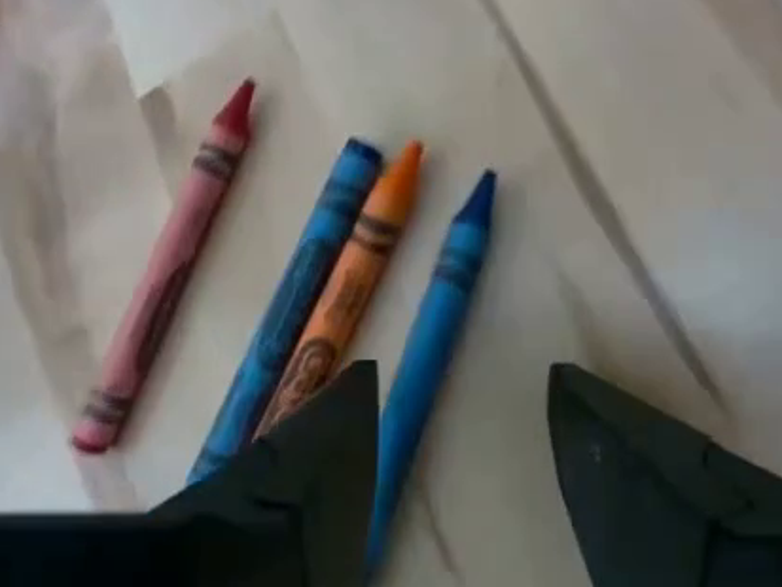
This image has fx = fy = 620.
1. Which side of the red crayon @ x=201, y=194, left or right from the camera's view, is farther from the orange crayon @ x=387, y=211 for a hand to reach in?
left
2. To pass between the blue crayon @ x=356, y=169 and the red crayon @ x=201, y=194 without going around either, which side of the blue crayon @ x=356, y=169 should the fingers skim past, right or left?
left
